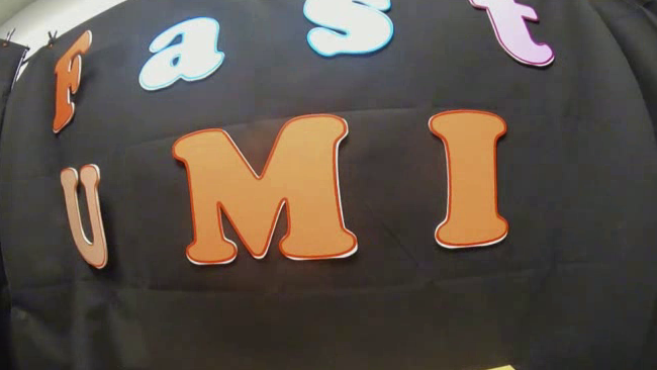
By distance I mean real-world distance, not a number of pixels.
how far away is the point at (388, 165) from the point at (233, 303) Approx. 460 mm.
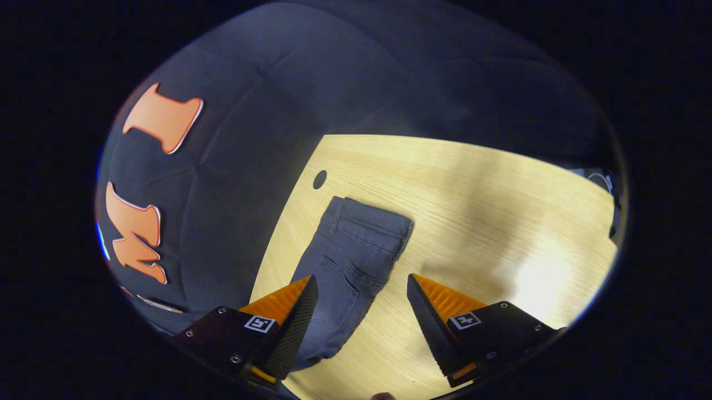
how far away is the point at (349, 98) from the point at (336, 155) Approx. 226 mm.
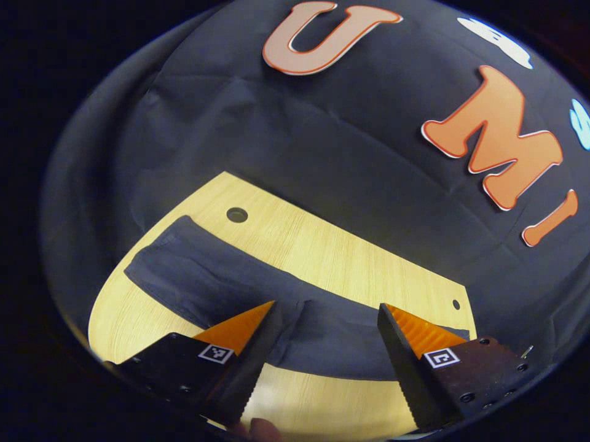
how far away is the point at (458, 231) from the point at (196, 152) Approx. 896 mm.
